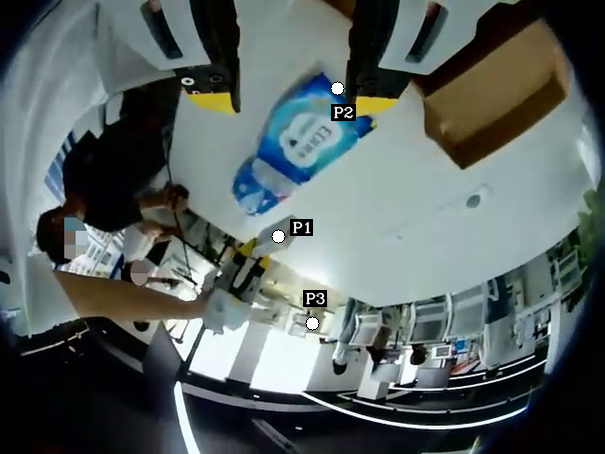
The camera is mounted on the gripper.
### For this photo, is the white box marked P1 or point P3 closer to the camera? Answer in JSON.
{"estimate": "white box marked P1"}

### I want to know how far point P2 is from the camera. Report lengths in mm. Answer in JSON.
{"estimate_mm": 234}

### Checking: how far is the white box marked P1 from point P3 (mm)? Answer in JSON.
{"estimate_mm": 4452}

